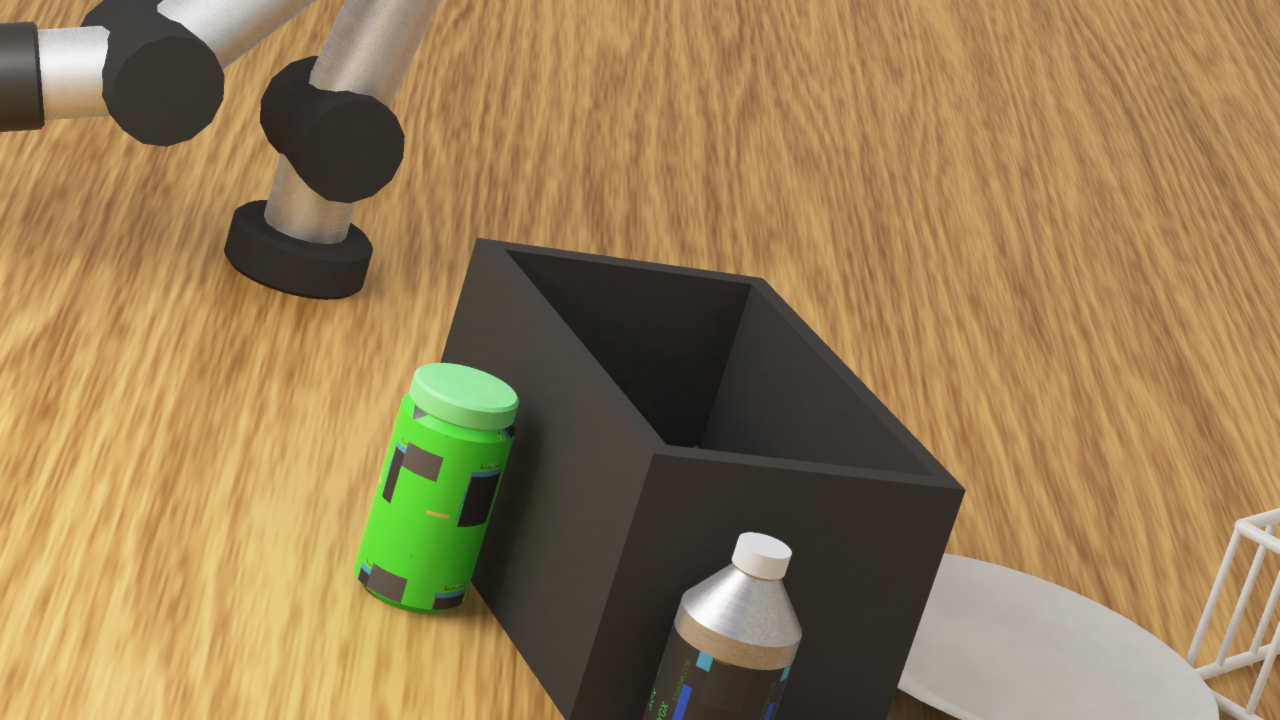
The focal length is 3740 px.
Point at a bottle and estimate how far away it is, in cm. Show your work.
Location: (730, 641)
Edge pixels: (675, 618), (794, 656)
Size in pixels = √((794 - 675)² + (656 - 618)²) = 125 px
Real size ≈ 6.8 cm
Distance = focal length × real size / size in pixels = 3740 × 6.8 / 125 = 203.5 cm
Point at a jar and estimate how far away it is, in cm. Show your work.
Location: (437, 488)
Edge pixels: (402, 609), (472, 368)
Size in pixels = √((472 - 402)² + (609 - 368)²) = 251 px
Real size ≈ 14.5 cm
Distance = focal length × real size / size in pixels = 3740 × 14.5 / 251 = 216.1 cm
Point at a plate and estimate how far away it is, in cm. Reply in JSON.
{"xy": [1041, 654], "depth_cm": 237.9}
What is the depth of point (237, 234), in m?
2.608
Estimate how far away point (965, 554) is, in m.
2.513
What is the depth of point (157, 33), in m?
2.414
